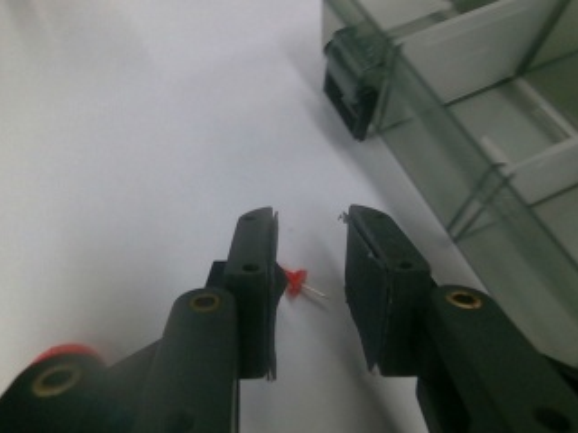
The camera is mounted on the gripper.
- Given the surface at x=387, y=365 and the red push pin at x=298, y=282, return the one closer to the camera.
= surface at x=387, y=365
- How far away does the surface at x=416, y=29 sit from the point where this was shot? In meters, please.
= 0.170
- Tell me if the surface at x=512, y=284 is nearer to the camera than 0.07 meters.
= No
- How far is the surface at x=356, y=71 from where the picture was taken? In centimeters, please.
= 12.4
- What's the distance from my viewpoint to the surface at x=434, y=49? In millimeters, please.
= 122
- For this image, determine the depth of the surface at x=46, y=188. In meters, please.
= 0.149
